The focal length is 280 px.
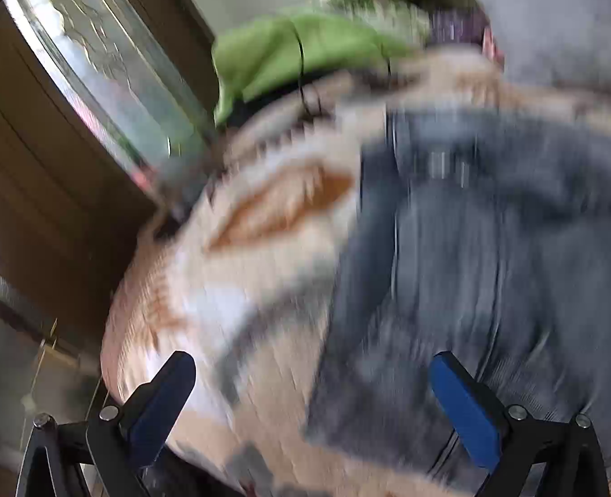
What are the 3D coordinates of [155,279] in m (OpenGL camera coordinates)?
(-0.179, -0.033, -0.296)

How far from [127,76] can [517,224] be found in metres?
0.938

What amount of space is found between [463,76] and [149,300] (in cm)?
57.5

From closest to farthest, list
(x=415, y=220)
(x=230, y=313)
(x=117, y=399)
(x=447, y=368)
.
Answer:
(x=447, y=368)
(x=415, y=220)
(x=230, y=313)
(x=117, y=399)

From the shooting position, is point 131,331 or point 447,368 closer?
point 447,368

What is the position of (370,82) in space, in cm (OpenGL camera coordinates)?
(10.9, 28.7, -40.6)

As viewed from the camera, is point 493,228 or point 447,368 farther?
point 493,228

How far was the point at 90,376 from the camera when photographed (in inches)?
20.91

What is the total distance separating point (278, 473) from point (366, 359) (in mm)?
109

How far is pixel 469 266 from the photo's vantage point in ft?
0.385

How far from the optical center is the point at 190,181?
0.418 meters

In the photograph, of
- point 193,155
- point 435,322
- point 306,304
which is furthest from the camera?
point 193,155

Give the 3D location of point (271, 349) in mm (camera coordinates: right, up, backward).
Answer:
(-25, -71, -186)

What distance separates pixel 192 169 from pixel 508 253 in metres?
0.474

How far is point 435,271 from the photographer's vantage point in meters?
0.126

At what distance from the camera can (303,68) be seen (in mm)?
404

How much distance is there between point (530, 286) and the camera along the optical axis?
0.312 ft

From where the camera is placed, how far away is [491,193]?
0.428 ft

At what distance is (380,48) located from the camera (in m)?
0.381

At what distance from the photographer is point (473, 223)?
0.124m

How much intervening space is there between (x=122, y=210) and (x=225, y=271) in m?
0.589

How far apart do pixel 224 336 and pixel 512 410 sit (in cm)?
19.9

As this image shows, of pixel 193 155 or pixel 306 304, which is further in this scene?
pixel 193 155
